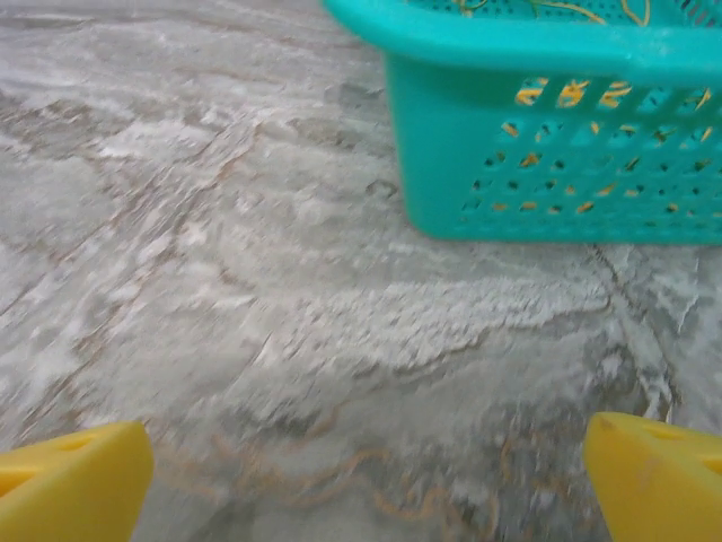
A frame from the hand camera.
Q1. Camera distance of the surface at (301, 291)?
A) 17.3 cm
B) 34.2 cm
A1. A) 17.3 cm

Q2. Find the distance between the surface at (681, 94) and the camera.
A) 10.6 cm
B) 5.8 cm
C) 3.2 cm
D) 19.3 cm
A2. A) 10.6 cm

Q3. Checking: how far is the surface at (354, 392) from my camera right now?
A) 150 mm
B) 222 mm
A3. A) 150 mm

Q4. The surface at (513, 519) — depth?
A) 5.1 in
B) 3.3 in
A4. A) 5.1 in

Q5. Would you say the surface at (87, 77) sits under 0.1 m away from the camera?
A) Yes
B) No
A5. B) No

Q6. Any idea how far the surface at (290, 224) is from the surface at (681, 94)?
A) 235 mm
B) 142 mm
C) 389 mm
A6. B) 142 mm

